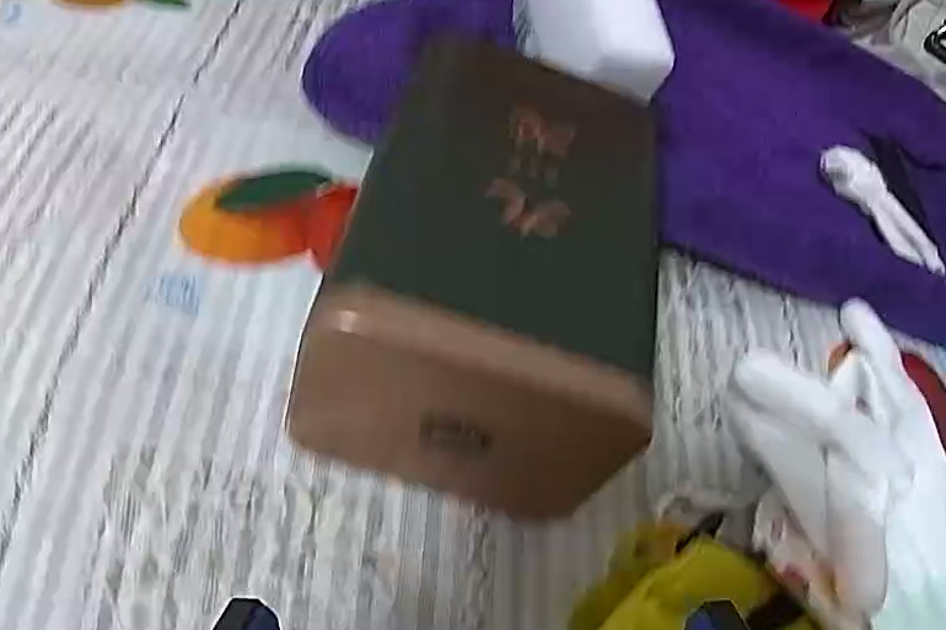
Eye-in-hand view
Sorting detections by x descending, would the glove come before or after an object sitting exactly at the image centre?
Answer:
before
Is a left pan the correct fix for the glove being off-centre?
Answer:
no
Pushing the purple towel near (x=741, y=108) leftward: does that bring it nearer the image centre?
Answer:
yes
